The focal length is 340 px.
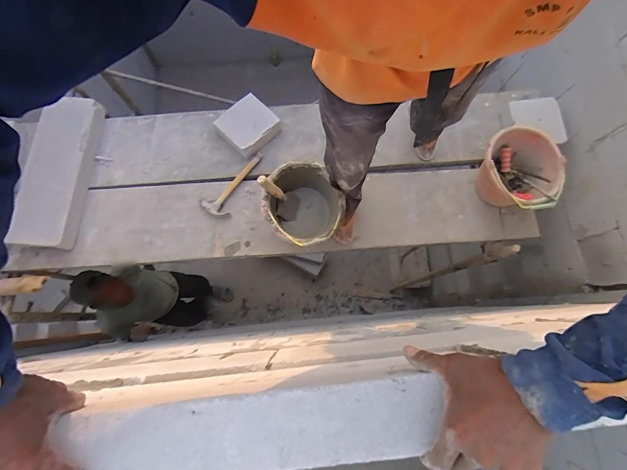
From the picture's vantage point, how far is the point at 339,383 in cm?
35.8

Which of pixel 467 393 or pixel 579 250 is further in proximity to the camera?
pixel 579 250

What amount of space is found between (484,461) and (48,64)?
446mm

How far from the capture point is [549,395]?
0.900 feet

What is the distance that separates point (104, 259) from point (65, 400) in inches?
47.51

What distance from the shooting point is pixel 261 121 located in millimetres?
1410

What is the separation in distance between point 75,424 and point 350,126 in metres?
0.64

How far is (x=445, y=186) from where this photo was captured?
57.87 inches

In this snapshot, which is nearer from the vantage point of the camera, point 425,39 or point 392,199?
point 425,39

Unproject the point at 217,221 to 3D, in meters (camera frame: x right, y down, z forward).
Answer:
(-0.388, -0.053, 1.387)

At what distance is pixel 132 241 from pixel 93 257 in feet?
0.54

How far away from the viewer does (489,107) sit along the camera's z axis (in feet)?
5.01

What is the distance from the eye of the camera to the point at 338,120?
695 millimetres

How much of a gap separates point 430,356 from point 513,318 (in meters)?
0.79

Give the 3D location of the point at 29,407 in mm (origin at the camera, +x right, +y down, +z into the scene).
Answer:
(-245, 149, 296)

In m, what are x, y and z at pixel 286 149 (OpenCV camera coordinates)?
(-0.117, -0.369, 1.483)

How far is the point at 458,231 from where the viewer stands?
1.41 meters

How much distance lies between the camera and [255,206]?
4.654 feet

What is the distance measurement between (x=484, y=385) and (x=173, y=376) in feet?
1.50

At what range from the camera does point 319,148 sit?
57.91 inches

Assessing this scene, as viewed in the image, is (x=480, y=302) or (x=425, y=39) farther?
(x=480, y=302)

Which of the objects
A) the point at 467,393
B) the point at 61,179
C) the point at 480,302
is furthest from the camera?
the point at 480,302

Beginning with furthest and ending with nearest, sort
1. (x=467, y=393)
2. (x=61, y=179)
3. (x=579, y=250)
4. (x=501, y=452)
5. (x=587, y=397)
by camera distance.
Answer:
(x=579, y=250), (x=61, y=179), (x=467, y=393), (x=501, y=452), (x=587, y=397)
